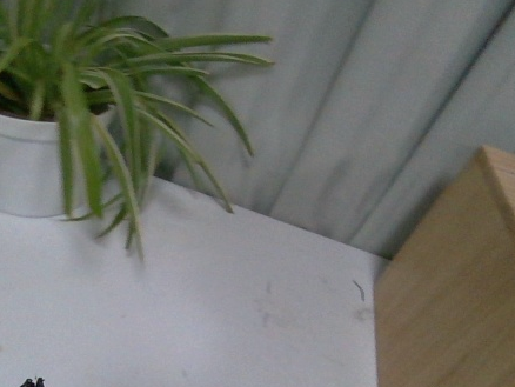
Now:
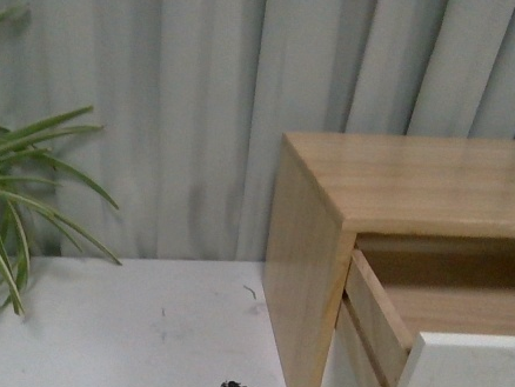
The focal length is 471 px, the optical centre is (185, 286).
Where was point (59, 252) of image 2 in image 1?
[170, 176]
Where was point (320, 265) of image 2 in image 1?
[497, 349]
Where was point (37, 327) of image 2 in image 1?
[141, 265]
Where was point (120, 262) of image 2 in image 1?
[232, 210]
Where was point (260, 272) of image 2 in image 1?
[375, 268]
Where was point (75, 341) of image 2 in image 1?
[177, 296]
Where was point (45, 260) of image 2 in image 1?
[155, 183]
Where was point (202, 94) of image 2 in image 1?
[403, 64]
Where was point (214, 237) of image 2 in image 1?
[339, 215]
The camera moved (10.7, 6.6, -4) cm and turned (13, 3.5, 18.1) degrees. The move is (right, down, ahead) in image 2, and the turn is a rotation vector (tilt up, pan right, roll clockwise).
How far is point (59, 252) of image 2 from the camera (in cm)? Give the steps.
Same point in image 1: (170, 176)
Lens distortion: small
Corrected for the turn = (170, 176) rotated by (-13, -3.5, -18.1) degrees = (126, 297)
Parallax in x = 126 - 59 = 67 px
Pixels from centre = 126 - 185 = -59 px
Depth = (focal length × move right - pixels from centre × move ahead) / parallax = (471 × 10.7 - (-59) × (-4)) / 67 = (5039.7 - 236) / 67 = 4803.7 / 67 = 71.7 cm
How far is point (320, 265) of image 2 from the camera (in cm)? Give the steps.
Same point in image 1: (497, 349)
Lens distortion: small
Corrected for the turn = (497, 349) rotated by (-13, -3.5, -18.1) degrees = (487, 358)
Parallax in x = 487 - 320 = 167 px
Pixels from centre = 487 - 185 = 302 px
Depth = (focal length × move right - pixels from centre × move ahead) / parallax = (471 × 10.7 - 302 × (-4)) / 167 = (5039.7 - (-1208)) / 167 = 6247.7 / 167 = 37.4 cm
